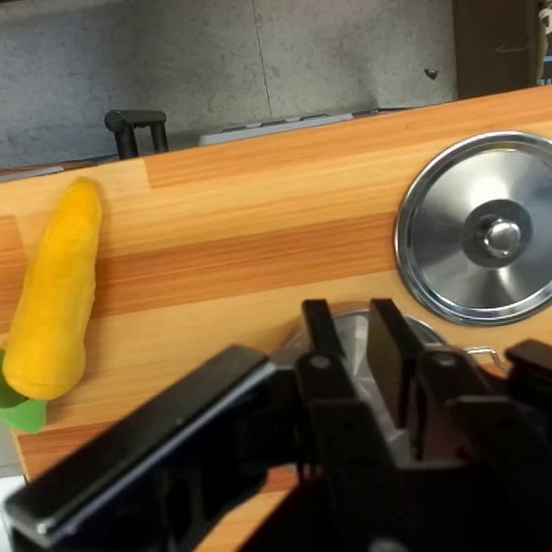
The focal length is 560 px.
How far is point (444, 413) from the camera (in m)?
0.108
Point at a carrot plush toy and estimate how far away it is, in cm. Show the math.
Pixel: (55, 290)
Endpoints: (3, 418), (98, 234)
Size in pixels = √((98 − 3)² + (418 − 234)²) = 207 px
Physical size ≈ 10.4 cm
Depth = focal length × physical size / size in pixels = 560 × 10.4 / 207 = 28.1 cm
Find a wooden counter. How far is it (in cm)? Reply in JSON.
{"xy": [248, 261], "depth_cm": 28.9}
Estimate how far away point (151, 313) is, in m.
0.296
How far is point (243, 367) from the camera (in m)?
0.121
